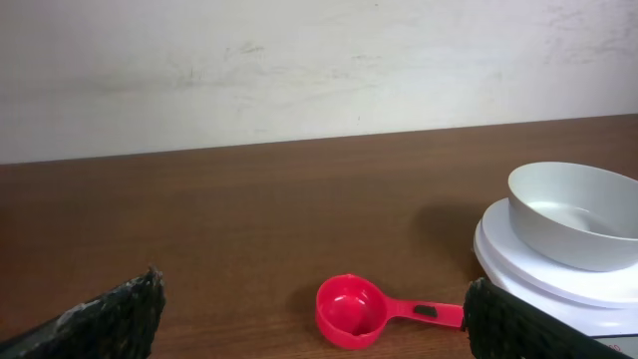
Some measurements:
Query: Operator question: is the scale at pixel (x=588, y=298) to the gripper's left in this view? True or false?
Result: false
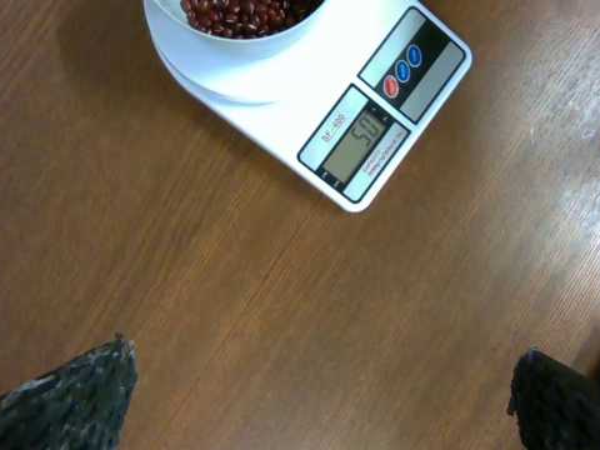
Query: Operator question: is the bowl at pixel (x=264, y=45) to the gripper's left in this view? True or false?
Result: true
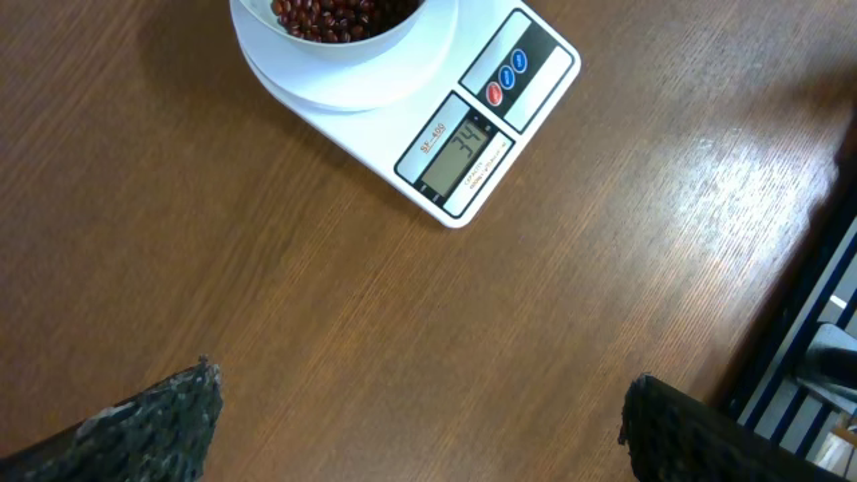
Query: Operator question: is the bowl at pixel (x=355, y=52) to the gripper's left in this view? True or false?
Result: true
